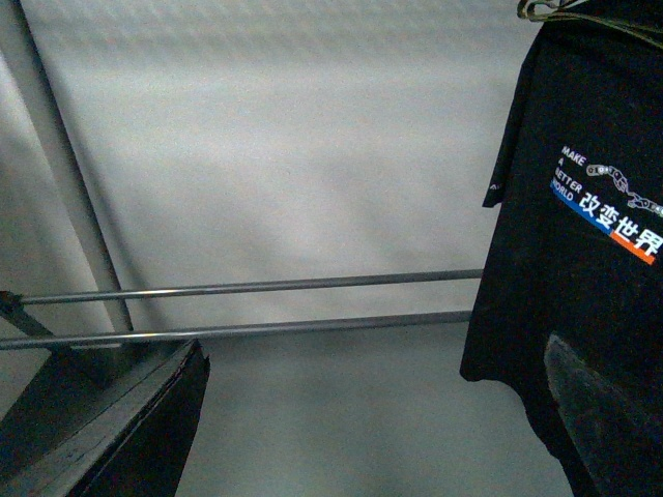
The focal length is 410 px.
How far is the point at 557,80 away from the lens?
0.587 metres

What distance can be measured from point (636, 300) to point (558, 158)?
23.7 centimetres

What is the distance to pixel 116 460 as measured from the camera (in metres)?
0.066

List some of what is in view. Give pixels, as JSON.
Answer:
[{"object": "wire hook", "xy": [559, 9]}, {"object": "black T-shirt", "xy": [580, 310]}]

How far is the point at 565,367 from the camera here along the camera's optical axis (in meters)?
0.091

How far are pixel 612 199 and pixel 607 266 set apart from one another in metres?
0.094

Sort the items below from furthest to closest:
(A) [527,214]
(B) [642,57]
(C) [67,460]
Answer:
(A) [527,214]
(B) [642,57]
(C) [67,460]

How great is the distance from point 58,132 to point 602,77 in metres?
1.261

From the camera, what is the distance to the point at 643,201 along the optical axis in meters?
0.512

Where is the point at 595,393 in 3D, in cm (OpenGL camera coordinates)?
(5.2, -2.8, -8.1)

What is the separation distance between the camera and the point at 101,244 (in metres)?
1.345

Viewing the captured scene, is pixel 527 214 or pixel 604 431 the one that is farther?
pixel 527 214

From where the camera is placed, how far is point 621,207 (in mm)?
549

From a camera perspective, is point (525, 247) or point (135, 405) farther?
point (525, 247)

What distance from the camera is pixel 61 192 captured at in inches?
45.78

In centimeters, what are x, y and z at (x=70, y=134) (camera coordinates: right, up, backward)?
(-72.9, 33.4, -114.1)

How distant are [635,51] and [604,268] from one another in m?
0.280

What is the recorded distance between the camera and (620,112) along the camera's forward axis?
51.4cm
